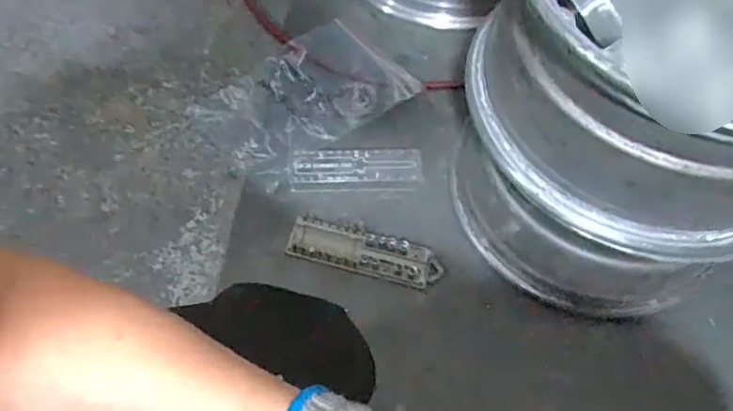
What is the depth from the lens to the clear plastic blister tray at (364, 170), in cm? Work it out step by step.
Edge pixels: (290, 170), (422, 169)
True size across the view ≈ 19.4 cm
Apparent size = sqrt((422 - 290)^2 + (170 - 169)^2) = 132 px
Focal length ≈ 560 px
Distance from the camera = focal length * true size / apparent size = 560 * 19.4 / 132 = 82.3 cm
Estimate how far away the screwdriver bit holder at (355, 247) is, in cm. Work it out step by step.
Edge pixels: (290, 232), (444, 273)
True size across the view ≈ 21.8 cm
Apparent size = sqrt((444 - 290)^2 + (273 - 232)^2) = 159 px
Distance from the camera = focal length * true size / apparent size = 560 * 21.8 / 159 = 76.8 cm
